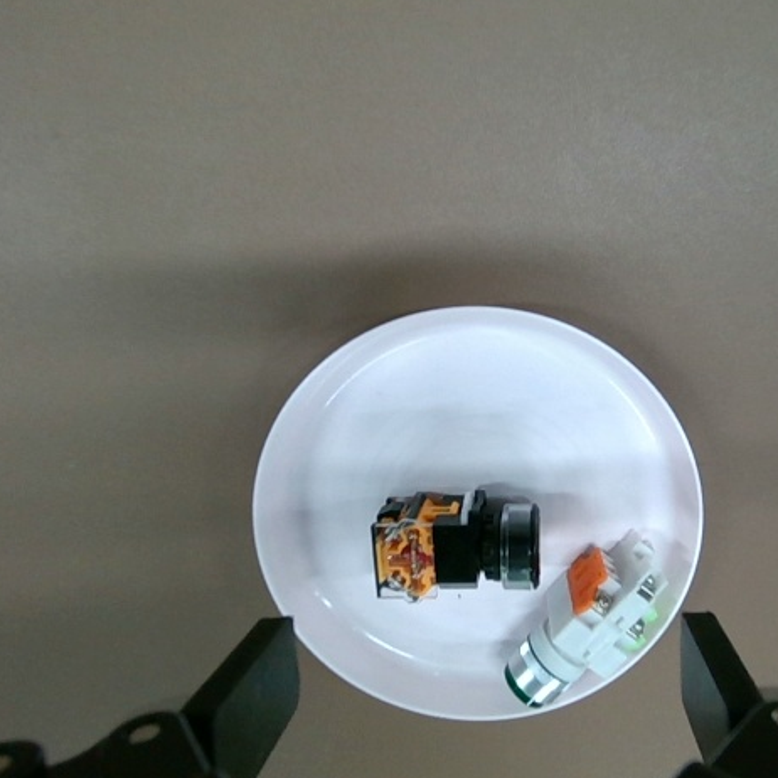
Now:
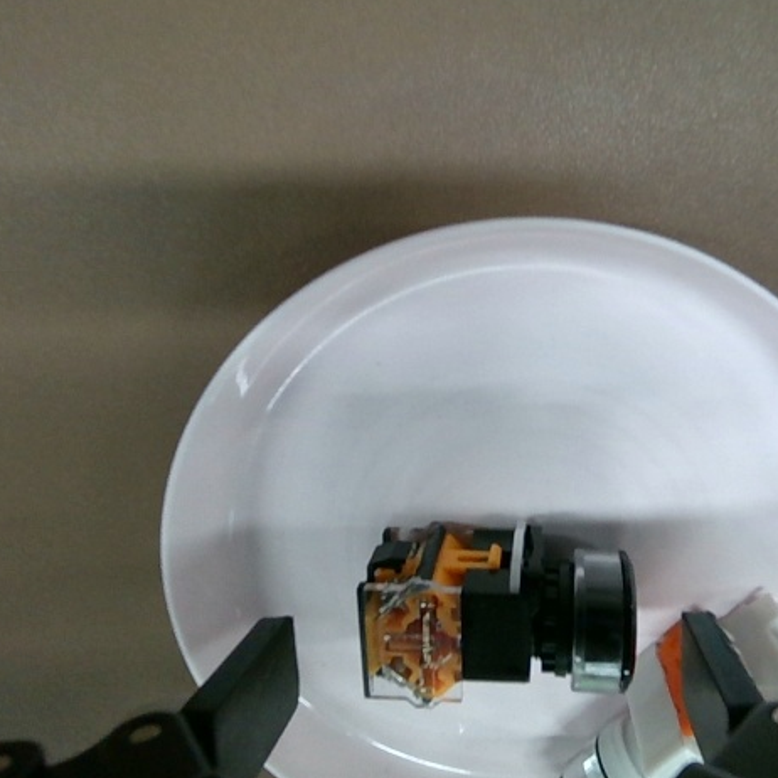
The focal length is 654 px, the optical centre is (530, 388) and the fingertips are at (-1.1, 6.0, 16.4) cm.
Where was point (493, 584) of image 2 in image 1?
[452, 520]
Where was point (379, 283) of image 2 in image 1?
[380, 345]
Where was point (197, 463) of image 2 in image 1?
[272, 461]
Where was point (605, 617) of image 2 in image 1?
[520, 541]
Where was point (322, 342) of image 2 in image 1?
[346, 381]
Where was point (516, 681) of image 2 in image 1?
[468, 583]
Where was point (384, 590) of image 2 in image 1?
[387, 526]
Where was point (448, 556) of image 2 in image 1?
[426, 509]
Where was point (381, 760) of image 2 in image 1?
[389, 654]
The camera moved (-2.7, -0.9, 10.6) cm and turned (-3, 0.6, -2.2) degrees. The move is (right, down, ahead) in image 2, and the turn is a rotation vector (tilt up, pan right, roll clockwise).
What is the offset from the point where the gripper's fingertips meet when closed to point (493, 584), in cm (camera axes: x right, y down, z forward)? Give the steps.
In image 1: (452, 520)
Lens distortion: small
Corrected for the turn = (452, 520) rotated by (3, -0.6, 2.2) degrees = (441, 482)
Shift in y = 482 − 584 = -102 px
Pixels from centre = 482 − 388 = 94 px
Depth = (focal length × move down − pixels from centre × move ahead) / shift = (654 × (-0.9) − 94 × 10.6) / (-102) = (-588.6 − 996.4) / (-102) = -1585 / (-102) = 15.5 cm
Right of the camera = (x − centre x) × depth / focal length = (493 − 530) × 15.5 / 654 = -0.9 cm
Down from the camera = (y − centre y) × depth / focal length = (584 − 388) × 15.5 / 654 = 4.6 cm
From the fingertips = (right, down, depth) − fingertips = (-0.9, 4.6, 15.5) − (-1.1, 6.0, 16.4) = (0.2, -1.4, -0.9) cm
Would the fingertips close on that exact spot? maybe
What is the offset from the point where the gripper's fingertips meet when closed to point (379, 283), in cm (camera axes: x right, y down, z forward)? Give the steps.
In image 1: (380, 345)
Lens distortion: small, but the parallax is too slight for a reliable depth
Depth ≈ 15.2 cm
Right of the camera = (x − centre x) × depth / focal length = (379 − 530) × 15.2 / 654 = -3.5 cm
Down from the camera = (y − centre y) × depth / focal length = (283 − 388) × 15.2 / 654 = -2.4 cm
From the fingertips = (right, down, depth) − fingertips = (-3.5, -2.4, 15.2) − (-1.1, 6.0, 16.4) = (-2.4, -8.4, -1.2) cm
Would the fingertips close on that exact spot? no
